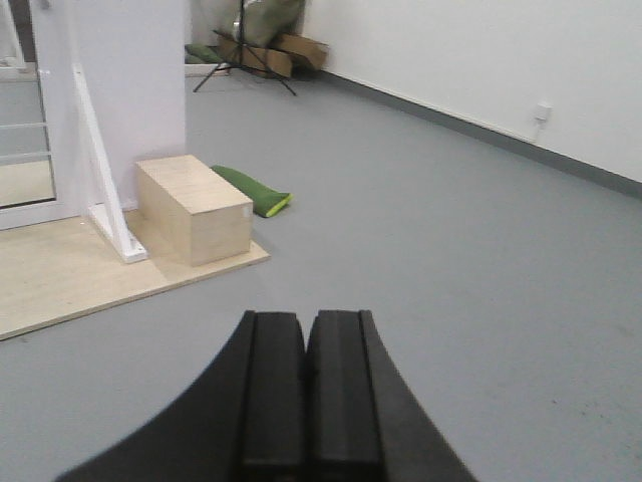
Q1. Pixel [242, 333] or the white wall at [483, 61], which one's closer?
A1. Pixel [242, 333]

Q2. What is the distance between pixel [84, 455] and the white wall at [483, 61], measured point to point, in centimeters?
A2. 321.4cm

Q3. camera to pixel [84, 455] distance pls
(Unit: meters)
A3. 1.056m

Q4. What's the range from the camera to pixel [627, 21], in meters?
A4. 2.643m

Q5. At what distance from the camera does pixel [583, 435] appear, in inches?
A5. 49.9in

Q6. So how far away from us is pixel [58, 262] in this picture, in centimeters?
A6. 165.0cm

